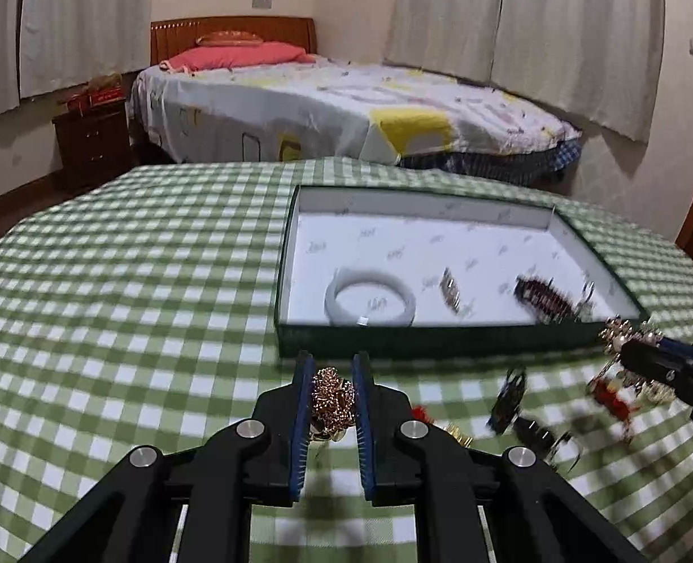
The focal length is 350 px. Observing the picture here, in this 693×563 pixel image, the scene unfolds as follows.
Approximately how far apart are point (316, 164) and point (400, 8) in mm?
1977

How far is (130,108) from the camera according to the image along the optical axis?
1.74 m

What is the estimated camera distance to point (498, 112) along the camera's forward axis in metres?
1.05

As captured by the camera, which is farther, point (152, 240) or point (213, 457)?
point (152, 240)

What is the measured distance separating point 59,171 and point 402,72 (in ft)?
7.38

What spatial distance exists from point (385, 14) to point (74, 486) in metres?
2.67

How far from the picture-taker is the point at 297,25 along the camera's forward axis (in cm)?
225.3

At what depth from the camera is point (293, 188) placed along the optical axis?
0.43 metres

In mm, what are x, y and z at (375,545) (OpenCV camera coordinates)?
(15, 128, 133)

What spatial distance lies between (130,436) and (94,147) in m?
2.07

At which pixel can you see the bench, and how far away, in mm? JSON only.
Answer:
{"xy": [107, 307], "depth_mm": 238}

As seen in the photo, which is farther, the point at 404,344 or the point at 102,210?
the point at 102,210

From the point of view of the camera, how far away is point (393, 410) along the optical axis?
8.6 centimetres

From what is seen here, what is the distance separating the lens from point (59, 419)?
154 mm

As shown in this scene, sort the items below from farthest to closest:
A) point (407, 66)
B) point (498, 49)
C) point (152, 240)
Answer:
point (407, 66), point (498, 49), point (152, 240)

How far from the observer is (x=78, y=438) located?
0.489ft

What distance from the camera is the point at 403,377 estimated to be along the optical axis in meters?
0.22

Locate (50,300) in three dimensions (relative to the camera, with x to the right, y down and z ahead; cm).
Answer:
(-27.2, 1.8, 23.5)
